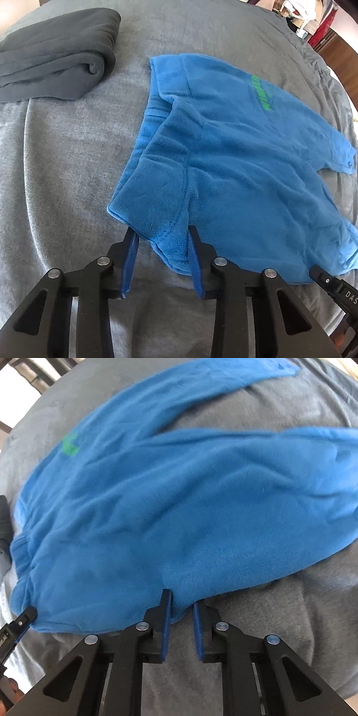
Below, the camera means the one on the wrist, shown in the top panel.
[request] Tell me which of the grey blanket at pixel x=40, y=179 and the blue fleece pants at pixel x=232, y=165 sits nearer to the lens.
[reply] the grey blanket
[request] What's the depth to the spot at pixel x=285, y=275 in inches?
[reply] 5.5 inches
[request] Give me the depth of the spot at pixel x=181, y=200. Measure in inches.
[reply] 5.2 inches
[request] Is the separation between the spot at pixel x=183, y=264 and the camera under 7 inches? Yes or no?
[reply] yes
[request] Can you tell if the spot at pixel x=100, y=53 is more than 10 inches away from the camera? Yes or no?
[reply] no
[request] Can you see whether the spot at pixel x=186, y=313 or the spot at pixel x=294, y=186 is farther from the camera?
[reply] the spot at pixel x=294, y=186
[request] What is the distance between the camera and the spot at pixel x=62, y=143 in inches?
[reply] 5.5 inches
